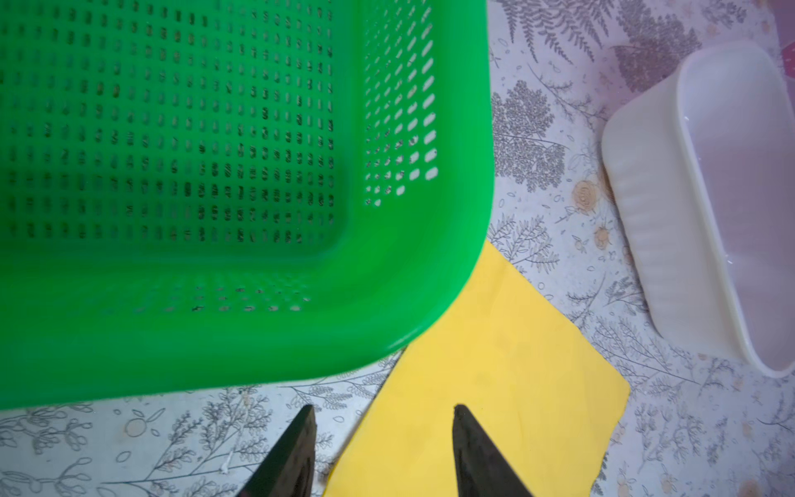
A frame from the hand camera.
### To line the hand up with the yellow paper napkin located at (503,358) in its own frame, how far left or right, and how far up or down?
Right by 3.6 in, down by 2.8 in

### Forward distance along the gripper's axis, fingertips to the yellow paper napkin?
3.9 in

